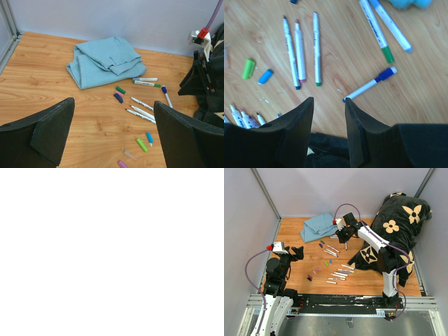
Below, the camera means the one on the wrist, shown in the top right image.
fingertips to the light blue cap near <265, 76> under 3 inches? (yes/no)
no
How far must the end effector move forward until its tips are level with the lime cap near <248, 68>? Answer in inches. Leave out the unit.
4.2
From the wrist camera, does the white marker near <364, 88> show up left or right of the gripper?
right
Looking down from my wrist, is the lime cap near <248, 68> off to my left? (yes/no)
yes
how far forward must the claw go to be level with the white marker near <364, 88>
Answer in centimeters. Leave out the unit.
7.3
